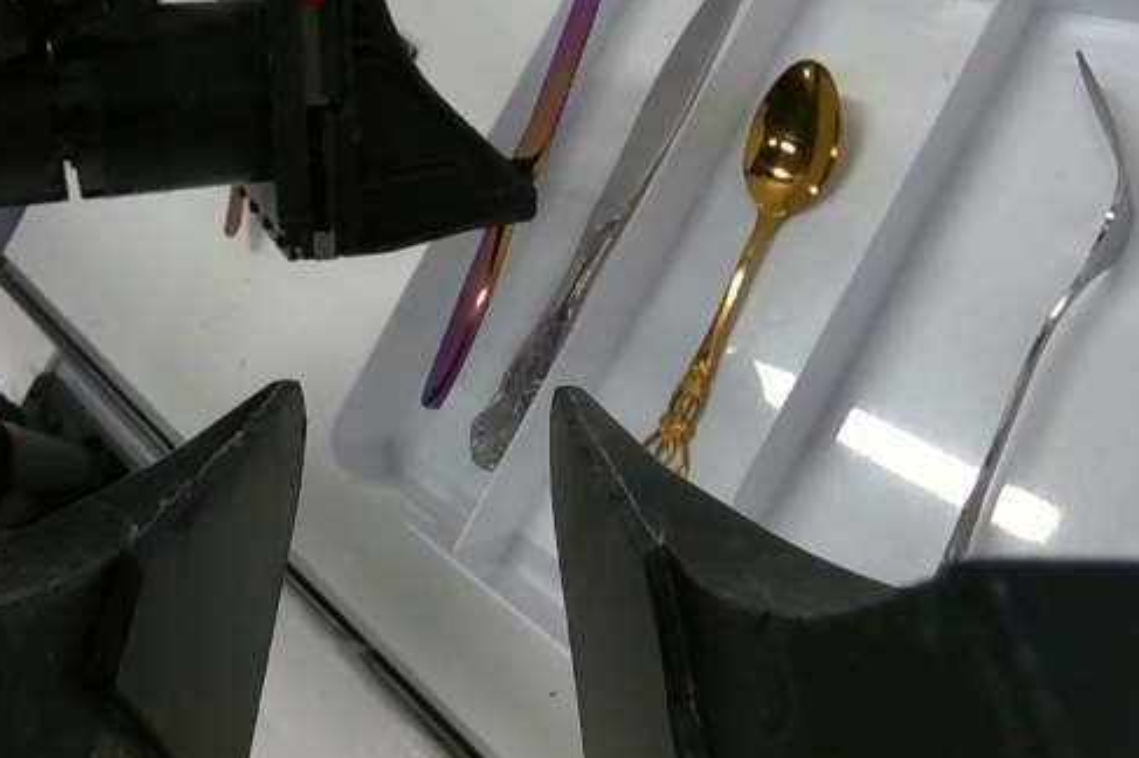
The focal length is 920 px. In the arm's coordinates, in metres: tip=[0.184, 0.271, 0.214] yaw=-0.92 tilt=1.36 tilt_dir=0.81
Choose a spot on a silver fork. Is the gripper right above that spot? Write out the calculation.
Silver fork: pixel (1109, 244)
Where the gripper would land: (808, 560)
Offset right in the picture ≈ 0.101 m
Offset up in the picture ≈ 0.078 m
Picture right, in the arm's axes = (cos(yaw), sin(yaw)) = (cos(-0.92), sin(-0.92)) = (0.606, -0.796)
Picture up, in the arm's axes = (-sin(yaw), cos(yaw)) = (0.796, 0.606)
Move = offset right × picture right + offset up × picture up = 0.101 × (0.606, -0.796) + 0.078 × (0.796, 0.606) = (0.123, -0.033) m
Goal = tip + move = (0.184, 0.271) + (0.123, -0.033) = (0.307, 0.238) m
Length of the move = √(0.123² + (-0.033)²) = 0.127 m
Lined up (within 0.02 m)? 0.127 ≥ 0.02, so no
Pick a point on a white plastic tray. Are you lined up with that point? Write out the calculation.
White plastic tray: pixel (896, 302)
Where the gripper would land: (808, 560)
Offset right in the picture ≈ 0.042 m
Offset up in the picture ≈ 0.078 m
Picture right, in the arm's axes = (cos(yaw), sin(yaw)) = (cos(-0.92), sin(-0.92)) = (0.606, -0.796)
Picture up, in the arm's axes = (-sin(yaw), cos(yaw)) = (0.796, 0.606)
Move = offset right × picture right + offset up × picture up = 0.042 × (0.606, -0.796) + 0.078 × (0.796, 0.606) = (0.088, 0.014) m
Goal = tip + move = (0.184, 0.271) + (0.088, 0.014) = (0.272, 0.285) m
Length of the move = √(0.088² + 0.014²) = 0.089 m
Lined up (within 0.02 m)? 0.089 ≥ 0.02, so no
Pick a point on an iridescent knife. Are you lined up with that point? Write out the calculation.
Iridescent knife: pixel (534, 150)
Where the gripper would land: (808, 560)
Offset right in the picture ≈ -0.060 m
Offset up in the picture ≈ 0.145 m
Picture right, in the arm's axes = (cos(yaw), sin(yaw)) = (cos(-0.92), sin(-0.92)) = (0.606, -0.796)
Picture up, in the arm's axes = (-sin(yaw), cos(yaw)) = (0.796, 0.606)
Move = offset right × picture right + offset up × picture up = -0.060 × (0.606, -0.796) + 0.145 × (0.796, 0.606) = (0.079, 0.136) m
Goal = tip + move = (0.184, 0.271) + (0.079, 0.136) = (0.263, 0.407) m
Length of the move = √(0.079² + 0.136²) = 0.157 m
Lined up (within 0.02 m)? 0.157 ≥ 0.02, so no
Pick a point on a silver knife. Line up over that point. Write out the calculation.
Silver knife: pixel (674, 92)
Where the gripper would land: (808, 560)
Offset right in the picture ≈ -0.022 m
Offset up in the picture ≈ 0.187 m
Picture right, in the arm's axes = (cos(yaw), sin(yaw)) = (cos(-0.92), sin(-0.92)) = (0.606, -0.796)
Picture up, in the arm's axes = (-sin(yaw), cos(yaw)) = (0.796, 0.606)
Move = offset right × picture right + offset up × picture up = -0.022 × (0.606, -0.796) + 0.187 × (0.796, 0.606) = (0.136, 0.131) m
Goal = tip + move = (0.184, 0.271) + (0.136, 0.131) = (0.320, 0.402) m
Length of the move = √(0.136² + 0.131²) = 0.189 m
Lined up already (within 0.02 m)? 0.189 ≥ 0.02, so no
